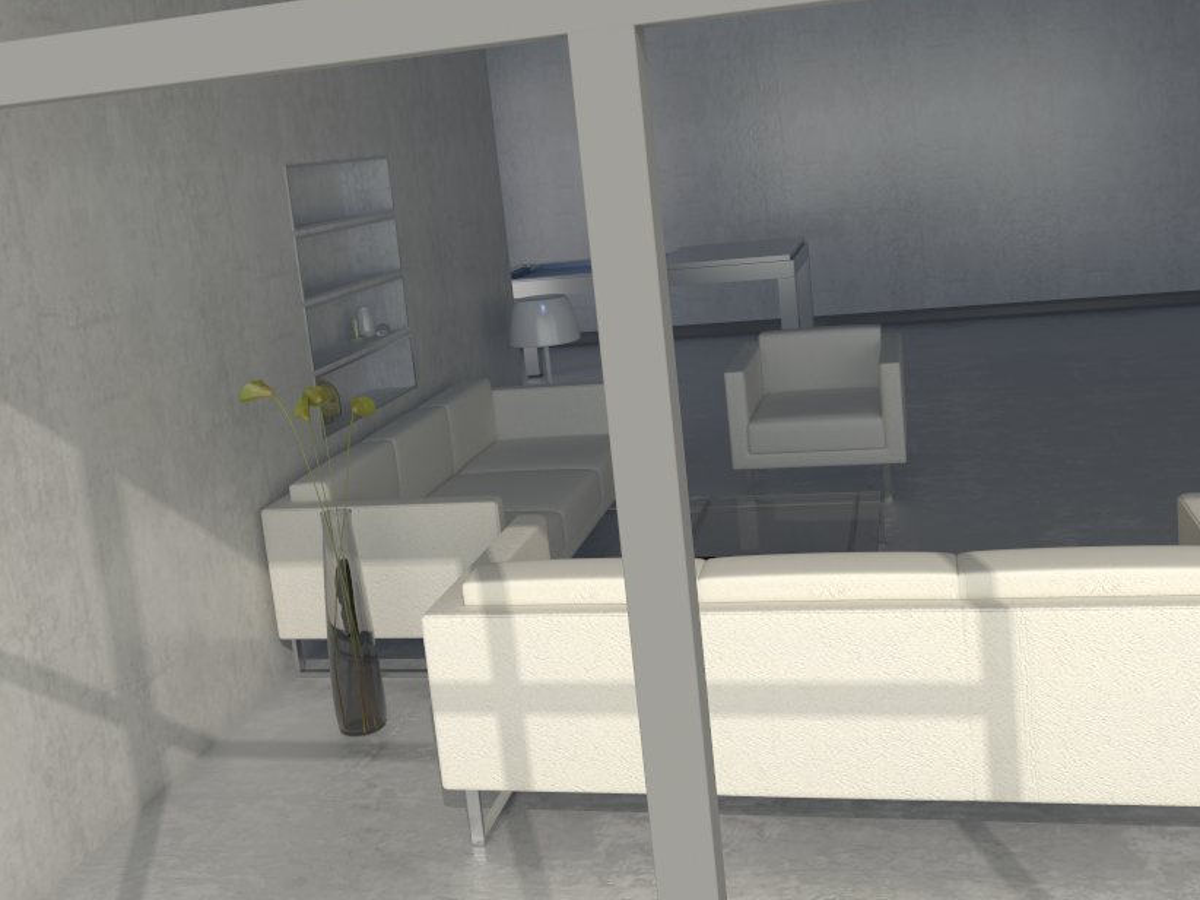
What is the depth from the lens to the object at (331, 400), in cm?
494.4
